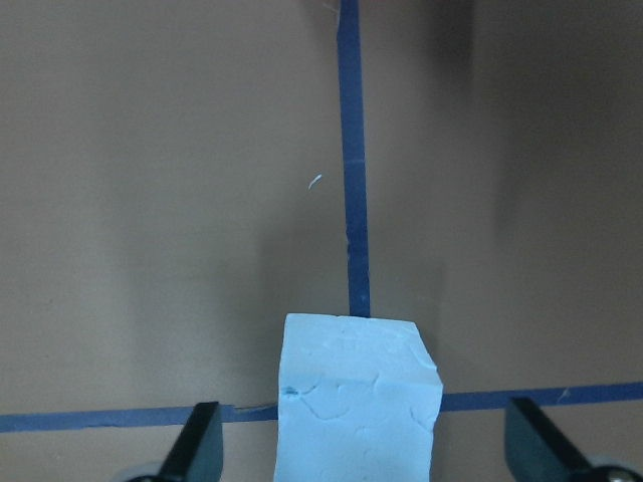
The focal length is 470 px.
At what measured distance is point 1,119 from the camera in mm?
203

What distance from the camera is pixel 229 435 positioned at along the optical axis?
0.237 m

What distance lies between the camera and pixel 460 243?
21.6cm

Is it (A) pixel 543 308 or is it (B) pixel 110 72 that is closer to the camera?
(B) pixel 110 72

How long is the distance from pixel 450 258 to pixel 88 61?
18.1cm

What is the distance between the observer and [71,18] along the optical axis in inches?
7.66

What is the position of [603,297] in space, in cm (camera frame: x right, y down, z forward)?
(13.3, 2.6, 22.2)

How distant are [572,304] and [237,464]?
185 mm

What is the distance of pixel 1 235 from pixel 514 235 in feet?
0.777

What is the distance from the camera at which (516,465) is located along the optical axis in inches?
5.39

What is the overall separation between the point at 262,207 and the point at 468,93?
0.339 ft

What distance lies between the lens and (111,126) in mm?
204

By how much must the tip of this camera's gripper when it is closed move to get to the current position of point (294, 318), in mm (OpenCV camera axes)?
(-26, -22, 57)

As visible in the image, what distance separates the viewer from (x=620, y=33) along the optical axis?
0.646 feet

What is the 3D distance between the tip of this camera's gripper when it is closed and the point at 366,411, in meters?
0.008

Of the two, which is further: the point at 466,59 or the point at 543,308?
the point at 543,308

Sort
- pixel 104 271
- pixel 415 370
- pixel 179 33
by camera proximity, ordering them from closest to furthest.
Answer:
1. pixel 415 370
2. pixel 179 33
3. pixel 104 271

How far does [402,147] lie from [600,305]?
0.123 metres

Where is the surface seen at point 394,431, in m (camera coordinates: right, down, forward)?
(0.025, 0.068, 0.168)

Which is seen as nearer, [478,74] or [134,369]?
[478,74]

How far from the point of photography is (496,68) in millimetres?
200

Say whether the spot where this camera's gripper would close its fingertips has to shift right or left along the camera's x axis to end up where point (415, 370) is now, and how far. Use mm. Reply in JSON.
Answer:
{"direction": "right", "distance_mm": 22}

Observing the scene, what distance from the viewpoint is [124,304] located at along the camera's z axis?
8.73 inches

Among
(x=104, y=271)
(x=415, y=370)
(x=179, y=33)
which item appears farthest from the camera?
(x=104, y=271)

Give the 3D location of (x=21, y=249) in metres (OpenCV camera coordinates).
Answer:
(-0.140, 0.003, 0.215)

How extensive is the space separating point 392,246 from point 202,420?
118mm

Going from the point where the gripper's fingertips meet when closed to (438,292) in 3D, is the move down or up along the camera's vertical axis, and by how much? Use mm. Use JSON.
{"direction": "up", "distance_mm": 34}
